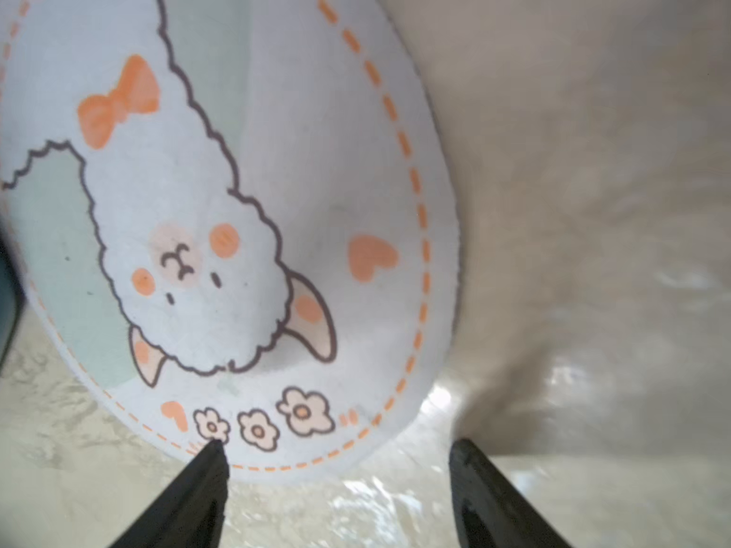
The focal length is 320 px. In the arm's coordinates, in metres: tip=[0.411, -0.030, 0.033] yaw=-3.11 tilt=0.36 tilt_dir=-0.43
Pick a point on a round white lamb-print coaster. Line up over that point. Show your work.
Round white lamb-print coaster: at (219, 184)
Spot straight below the gripper: (355, 425)
Gap right in the picture ≈ -0.041 m
Gap up in the picture ≈ 0.074 m
Picture right, in the arm's axes = (cos(yaw), sin(yaw)) = (cos(-3.11), sin(-3.11)) = (-1.000, -0.032)
Picture up, in the arm's axes = (-sin(yaw), cos(yaw)) = (0.032, -1.000)
Move = gap right · picture right + gap up · picture up = -0.041 · (-1.000, -0.032) + 0.074 · (0.032, -1.000) = (0.043, -0.073) m
Goal = tip + move = (0.411, -0.030) + (0.043, -0.073) = (0.454, -0.103) m
Length of the move = √(0.043² + (-0.073)²) = 0.085 m
Lined up already (within 0.02 m)? 0.085 ≥ 0.02, so no
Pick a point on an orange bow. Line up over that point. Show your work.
Orange bow: at (103, 111)
Spot straight below the gripper: (355, 425)
Gap right in the picture ≈ -0.079 m
Gap up in the picture ≈ 0.094 m
Picture right, in the arm's axes = (cos(yaw), sin(yaw)) = (cos(-3.11), sin(-3.11)) = (-1.000, -0.032)
Picture up, in the arm's axes = (-sin(yaw), cos(yaw)) = (0.032, -1.000)
Move = gap right · picture right + gap up · picture up = -0.079 · (-1.000, -0.032) + 0.094 · (0.032, -1.000) = (0.082, -0.091) m
Goal = tip + move = (0.411, -0.030) + (0.082, -0.091) = (0.493, -0.121) m
Length of the move = √(0.082² + (-0.091)²) = 0.122 m
Lined up already (within 0.02 m)? 0.122 ≥ 0.02, so no
